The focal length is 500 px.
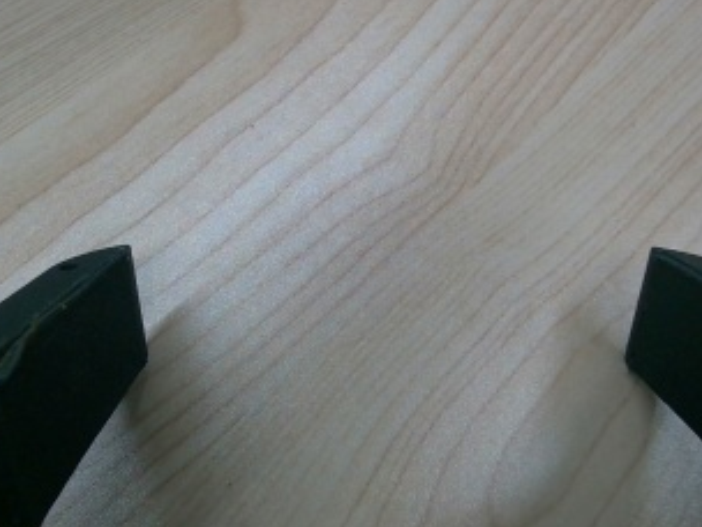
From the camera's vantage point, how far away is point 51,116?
157 mm

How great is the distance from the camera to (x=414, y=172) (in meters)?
0.151

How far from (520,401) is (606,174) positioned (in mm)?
75

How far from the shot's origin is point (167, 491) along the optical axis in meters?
0.118

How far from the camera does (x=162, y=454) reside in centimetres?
12.1

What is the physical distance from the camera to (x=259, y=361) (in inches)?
5.09

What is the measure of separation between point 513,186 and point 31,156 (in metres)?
0.146

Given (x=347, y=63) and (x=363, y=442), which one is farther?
(x=347, y=63)

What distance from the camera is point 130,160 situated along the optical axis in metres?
0.151

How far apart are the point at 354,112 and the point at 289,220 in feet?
0.142

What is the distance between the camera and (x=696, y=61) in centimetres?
17.0

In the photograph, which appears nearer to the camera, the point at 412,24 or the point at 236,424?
the point at 236,424

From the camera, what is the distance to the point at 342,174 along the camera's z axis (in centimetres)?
15.0

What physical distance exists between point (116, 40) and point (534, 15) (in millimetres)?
147

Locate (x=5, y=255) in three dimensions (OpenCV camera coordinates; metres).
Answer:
(-0.097, -0.002, 0.138)

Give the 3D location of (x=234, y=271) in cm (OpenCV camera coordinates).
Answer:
(-3.2, 0.2, 13.8)

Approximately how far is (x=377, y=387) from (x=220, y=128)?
9.2cm

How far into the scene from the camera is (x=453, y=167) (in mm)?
152

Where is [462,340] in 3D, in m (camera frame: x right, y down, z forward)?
(0.029, 0.020, 0.132)

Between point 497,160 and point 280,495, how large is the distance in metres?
0.112
